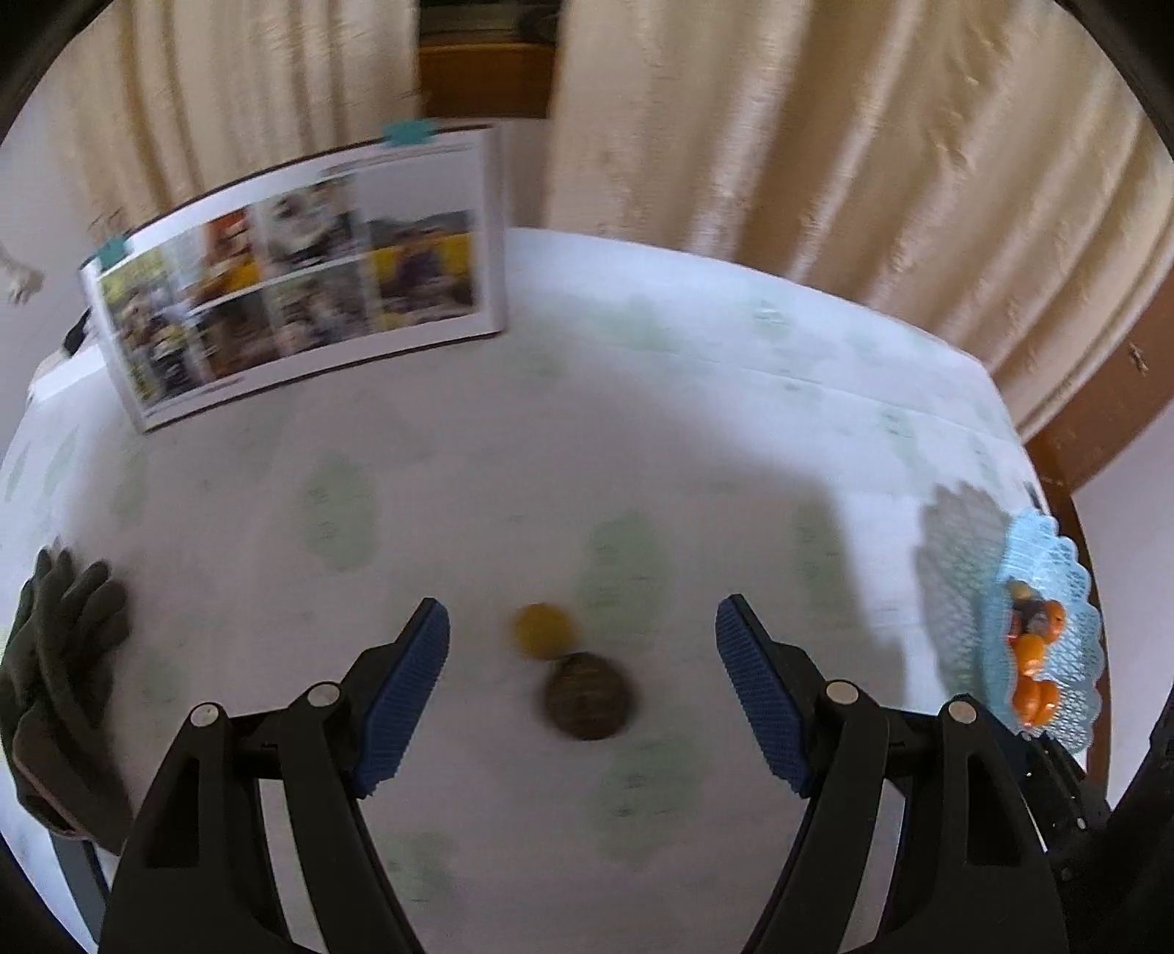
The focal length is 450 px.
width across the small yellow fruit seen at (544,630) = 2.6 cm
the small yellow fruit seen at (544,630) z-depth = 18.5 cm
